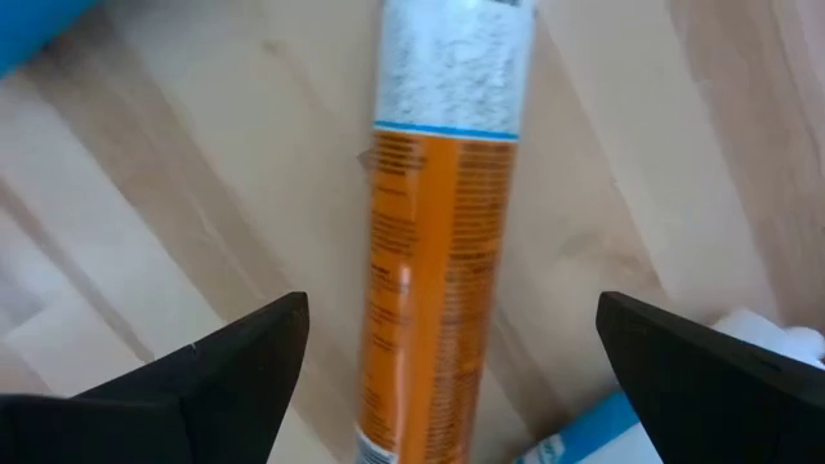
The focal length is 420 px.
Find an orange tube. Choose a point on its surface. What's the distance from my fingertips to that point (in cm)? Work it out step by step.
Where the fingertips would meet: at (455, 305), depth ≈ 10.9 cm
Orange tube: at (438, 258), depth ≈ 13.3 cm
Ahead = object depth - fingertip depth = 13.3 - 10.9 = 2.4 cm
Right of the fingertips ≈ -0.3 cm
Down from the fingertips ≈ -1.1 cm
Total distance = √(ahead² + right² + down²) = √(2.4² + (-0.3)² + (-1.1)²) = 2.7 cm
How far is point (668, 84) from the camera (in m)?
0.167
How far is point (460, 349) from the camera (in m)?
0.146
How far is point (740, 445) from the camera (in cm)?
6.6
